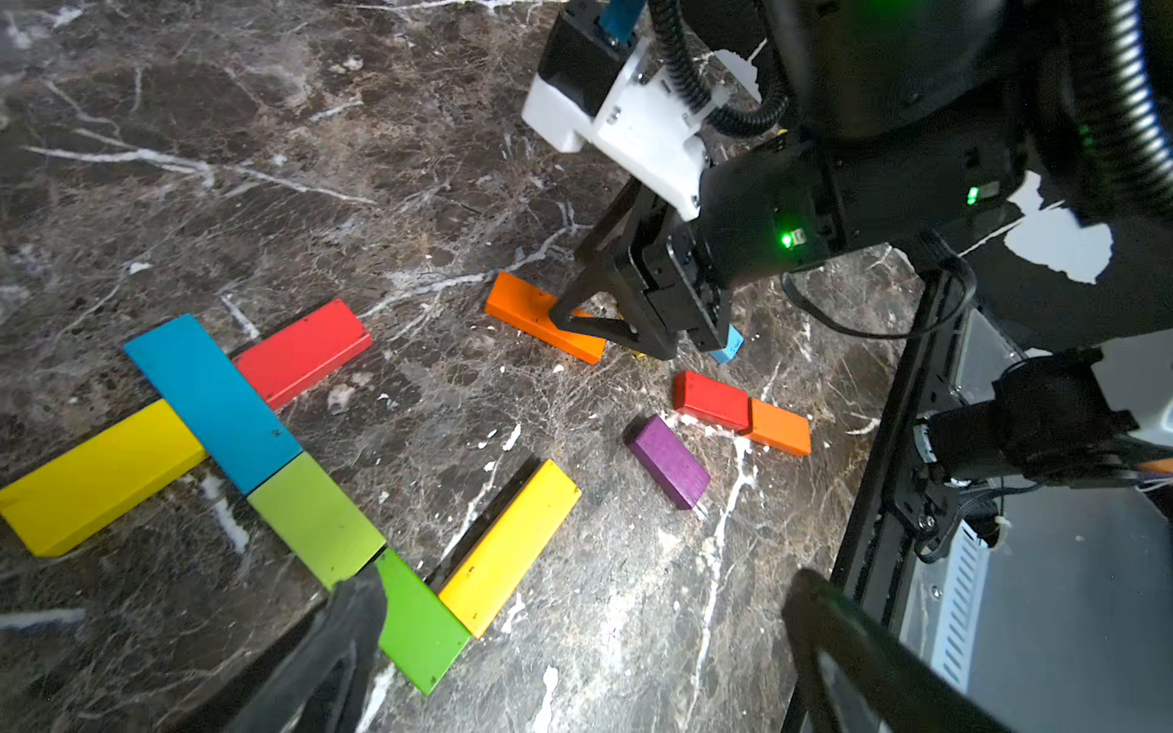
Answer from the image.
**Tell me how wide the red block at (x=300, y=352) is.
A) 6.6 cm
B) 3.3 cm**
B

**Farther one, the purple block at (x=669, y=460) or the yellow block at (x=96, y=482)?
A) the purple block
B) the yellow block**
A

